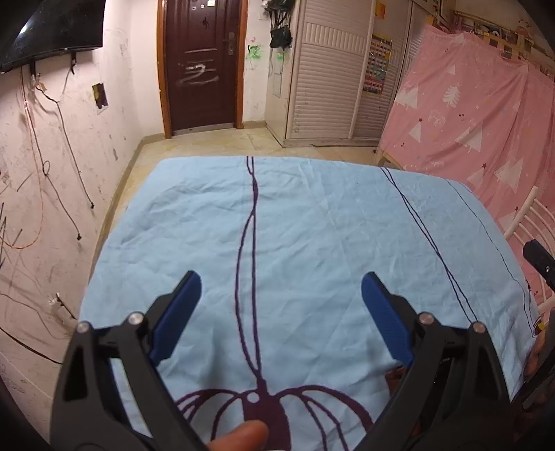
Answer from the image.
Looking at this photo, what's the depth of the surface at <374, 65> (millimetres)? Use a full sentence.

The distance between the lens and the surface at <374, 65> is 1618 mm.

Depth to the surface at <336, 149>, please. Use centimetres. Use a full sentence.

The estimated depth of the surface at <336, 149> from the camera is 211.5 cm.

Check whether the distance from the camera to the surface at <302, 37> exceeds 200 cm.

no

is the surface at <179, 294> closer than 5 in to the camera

yes

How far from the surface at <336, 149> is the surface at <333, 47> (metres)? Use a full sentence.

The vector from the surface at <333, 47> to the surface at <336, 149> has a length of 1.065 m.

